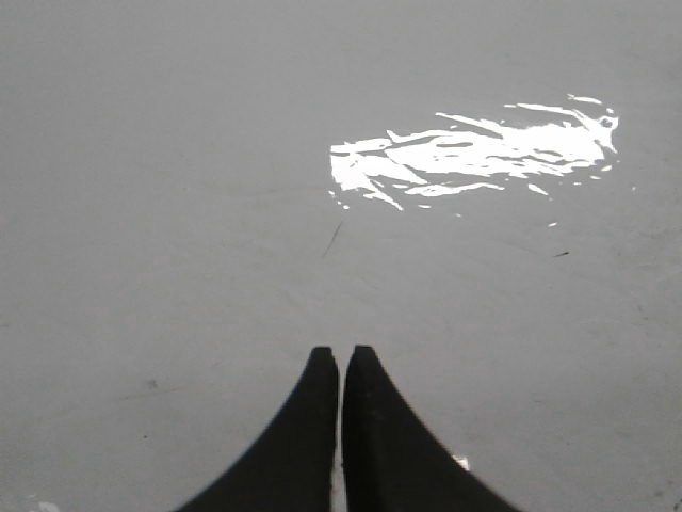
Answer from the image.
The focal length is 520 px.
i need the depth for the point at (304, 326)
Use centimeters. approximately 20.2 centimeters
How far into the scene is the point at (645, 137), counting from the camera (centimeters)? approximately 23.2 centimeters
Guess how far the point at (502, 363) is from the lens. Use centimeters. approximately 19.8 centimeters
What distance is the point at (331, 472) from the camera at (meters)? approximately 0.069 meters
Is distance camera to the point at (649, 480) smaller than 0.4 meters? yes
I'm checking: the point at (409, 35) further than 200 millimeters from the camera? yes
